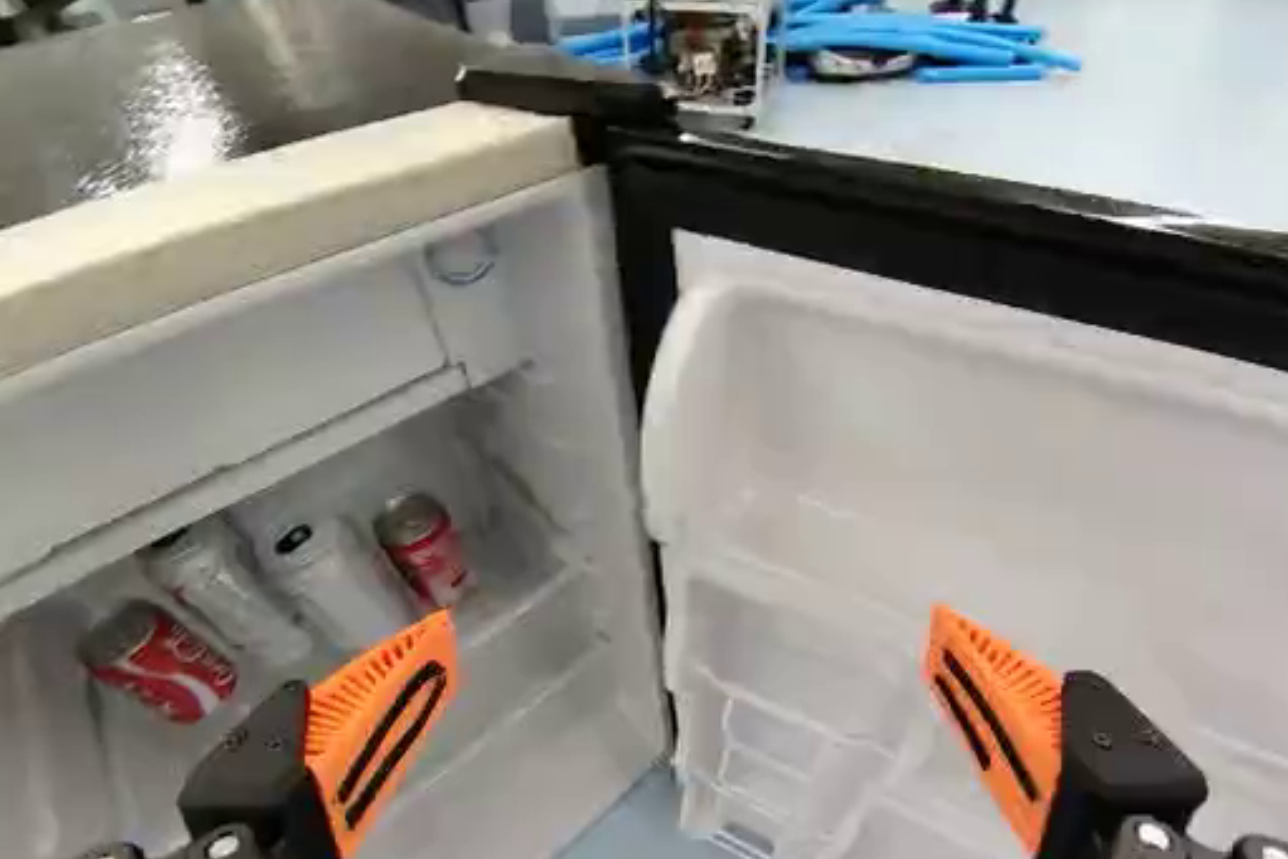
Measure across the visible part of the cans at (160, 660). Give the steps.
True size ≈ 6.1 cm
Edge pixels: (139, 701), (181, 624)
Apparent size = √((181 − 139)² + (701 − 624)²) = 88 px
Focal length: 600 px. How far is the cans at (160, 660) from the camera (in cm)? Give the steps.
Distance from the camera = focal length × true size / apparent size = 600 × 6.1 / 88 = 41.6 cm
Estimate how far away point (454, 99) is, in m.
0.252
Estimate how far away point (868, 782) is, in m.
0.412
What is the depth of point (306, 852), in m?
0.114
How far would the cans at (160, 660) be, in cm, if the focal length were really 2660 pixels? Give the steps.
Distance from the camera = focal length × true size / apparent size = 2660 × 6.1 / 88 = 184.4 cm
